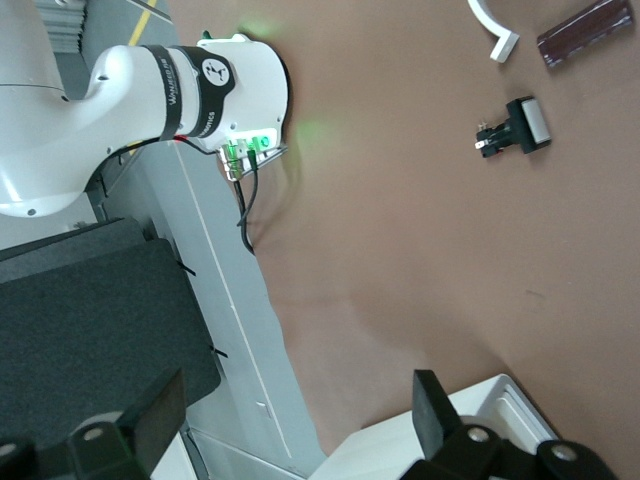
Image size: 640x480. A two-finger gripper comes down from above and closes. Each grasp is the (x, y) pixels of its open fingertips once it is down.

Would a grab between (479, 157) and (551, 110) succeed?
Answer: Yes

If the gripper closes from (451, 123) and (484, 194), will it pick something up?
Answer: No

